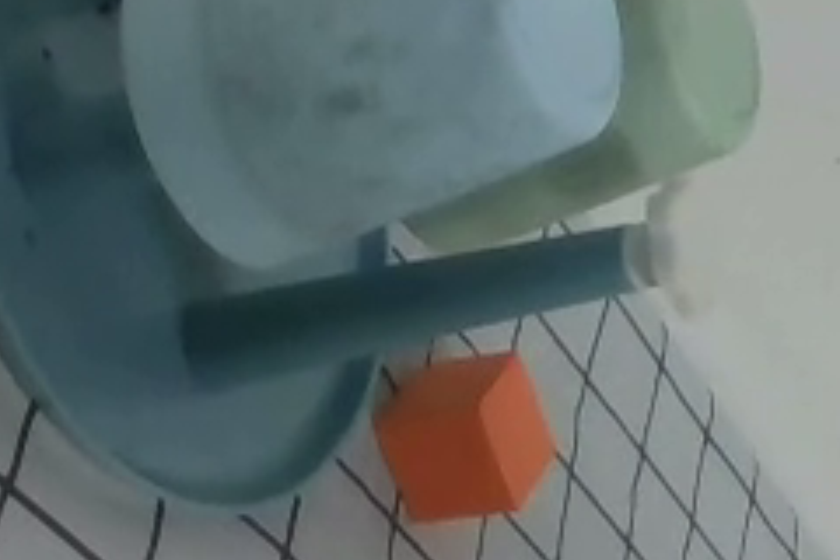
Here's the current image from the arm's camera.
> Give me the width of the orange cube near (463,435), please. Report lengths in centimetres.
It's about 4.6 centimetres across.
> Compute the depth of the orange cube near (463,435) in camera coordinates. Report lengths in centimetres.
Its depth is about 57.0 centimetres.
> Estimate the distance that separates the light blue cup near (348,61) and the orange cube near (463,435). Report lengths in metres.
~0.187 metres
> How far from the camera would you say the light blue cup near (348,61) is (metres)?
I'd say 0.400 metres.
